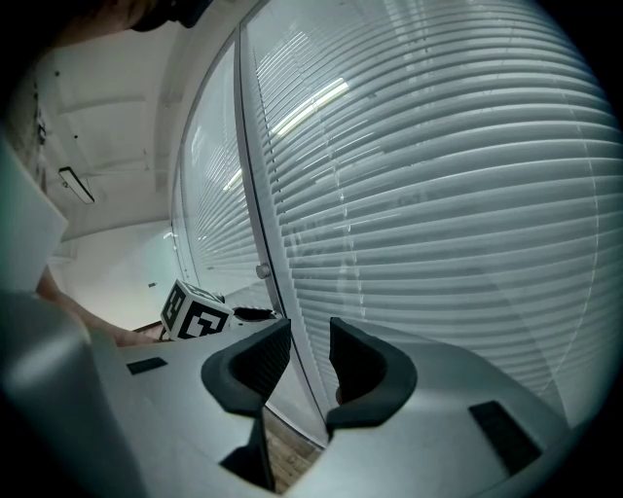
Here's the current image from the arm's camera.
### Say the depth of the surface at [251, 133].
27.4 cm

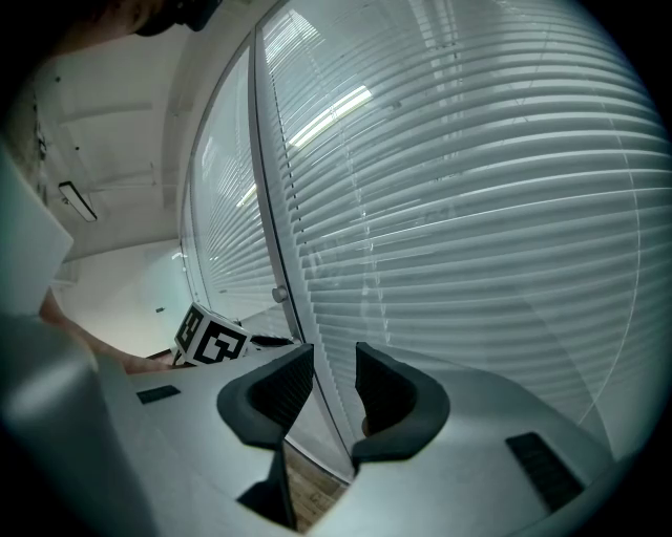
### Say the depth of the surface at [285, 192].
28.9 cm

